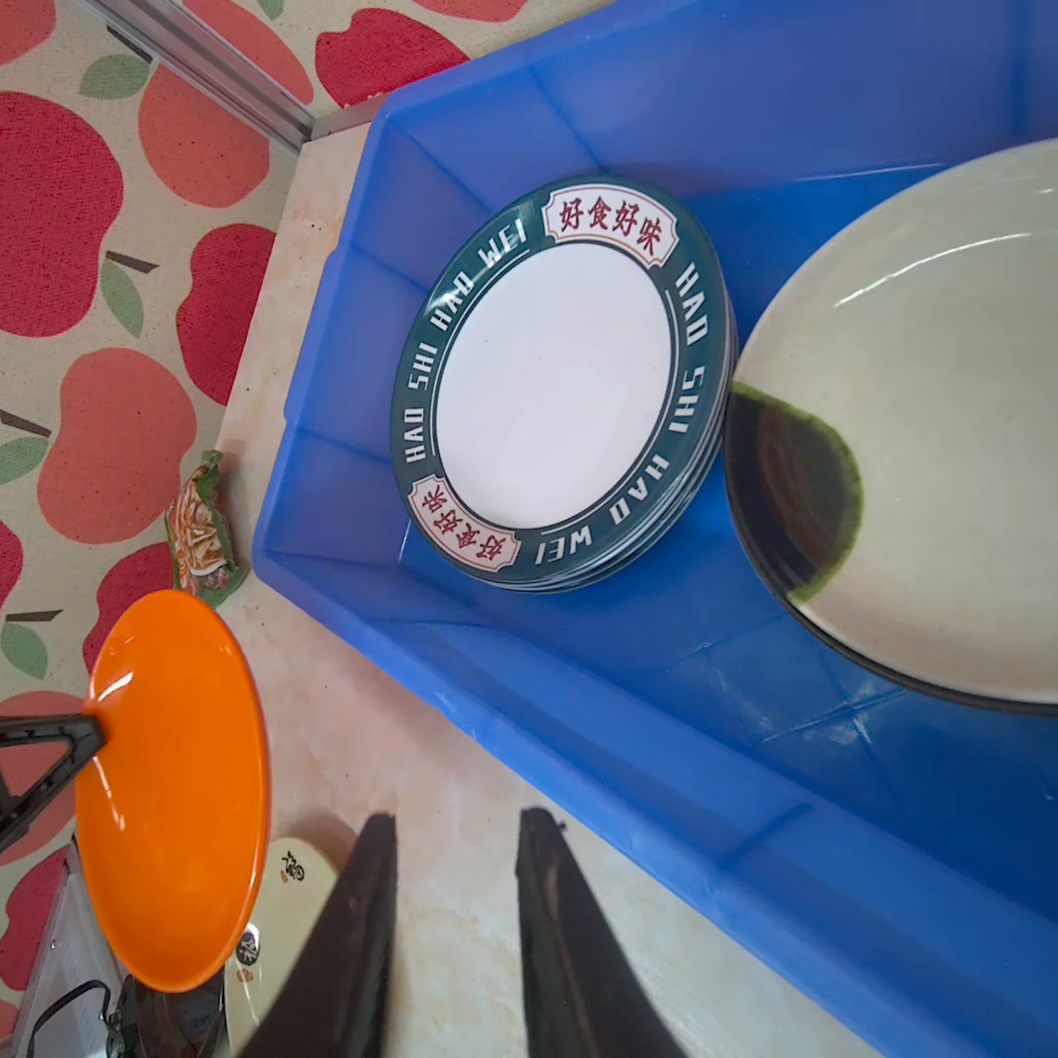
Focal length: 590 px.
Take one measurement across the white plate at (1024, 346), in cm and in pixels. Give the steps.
True size ~ 15.1 cm
Edge pixels: (1009, 151), (1009, 707)
Apparent size = 707 - 151 = 556 px
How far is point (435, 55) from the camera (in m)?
0.469
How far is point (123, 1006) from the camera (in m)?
0.501
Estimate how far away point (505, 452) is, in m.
0.295
